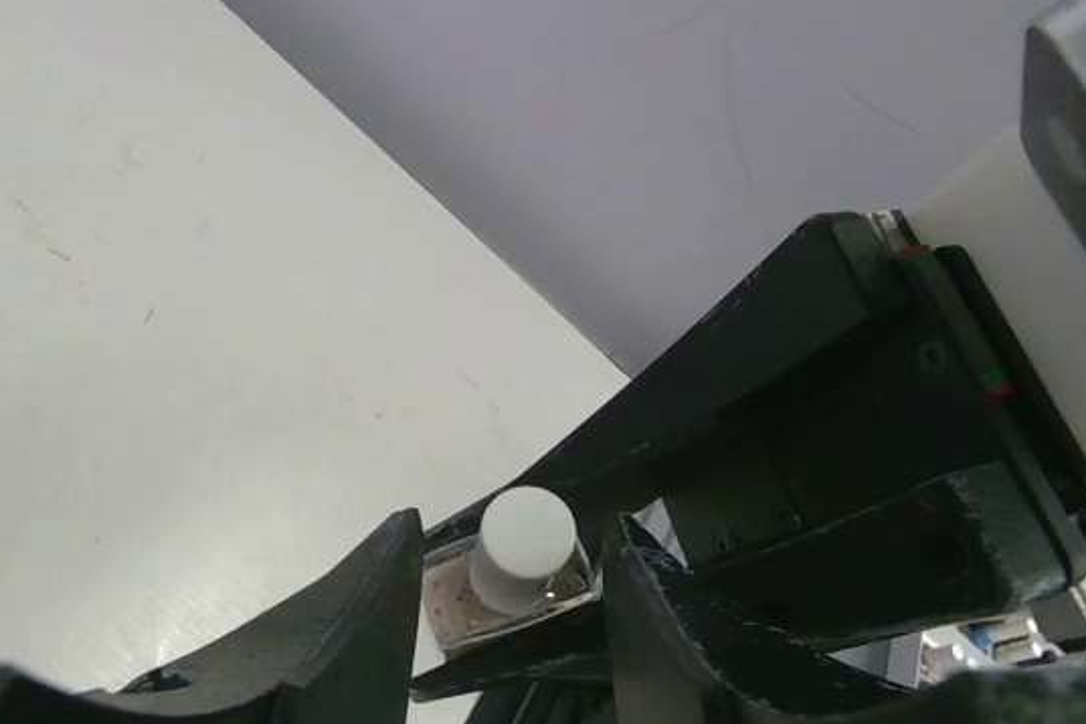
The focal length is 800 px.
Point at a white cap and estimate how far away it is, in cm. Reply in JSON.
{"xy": [526, 543], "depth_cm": 13.3}
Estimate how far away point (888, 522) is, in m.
0.132
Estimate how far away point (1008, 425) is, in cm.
12.8
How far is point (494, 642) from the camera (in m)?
0.164
